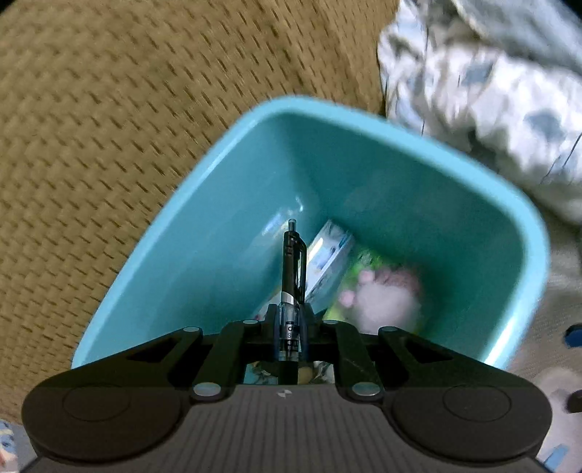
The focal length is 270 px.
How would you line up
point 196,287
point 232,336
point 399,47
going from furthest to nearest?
point 399,47 → point 196,287 → point 232,336

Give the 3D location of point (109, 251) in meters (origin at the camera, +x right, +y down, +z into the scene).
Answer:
(-0.137, 0.005, 0.178)

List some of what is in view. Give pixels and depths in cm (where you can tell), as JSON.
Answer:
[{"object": "black pen", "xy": [293, 265]}, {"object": "white-and-blue packet", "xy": [329, 262], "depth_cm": 23.6}, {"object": "teal plastic bin", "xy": [232, 203], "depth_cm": 16.7}]

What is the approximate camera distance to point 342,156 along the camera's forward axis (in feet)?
0.488

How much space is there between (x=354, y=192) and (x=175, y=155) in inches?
5.02

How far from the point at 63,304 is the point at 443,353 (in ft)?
0.836

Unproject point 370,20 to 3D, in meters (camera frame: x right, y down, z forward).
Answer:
(0.086, -0.232, 0.201)

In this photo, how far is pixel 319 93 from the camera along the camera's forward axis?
208 millimetres

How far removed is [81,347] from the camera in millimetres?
138

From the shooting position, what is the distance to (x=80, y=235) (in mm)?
157

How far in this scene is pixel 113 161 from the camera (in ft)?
0.488

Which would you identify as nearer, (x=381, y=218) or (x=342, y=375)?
(x=342, y=375)

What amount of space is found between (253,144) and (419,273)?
0.149 meters

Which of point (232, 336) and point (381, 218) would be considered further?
point (381, 218)

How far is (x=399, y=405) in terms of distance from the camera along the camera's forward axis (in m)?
0.050

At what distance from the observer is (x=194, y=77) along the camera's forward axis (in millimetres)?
152

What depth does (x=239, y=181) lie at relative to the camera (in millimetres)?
162

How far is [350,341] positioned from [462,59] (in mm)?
242
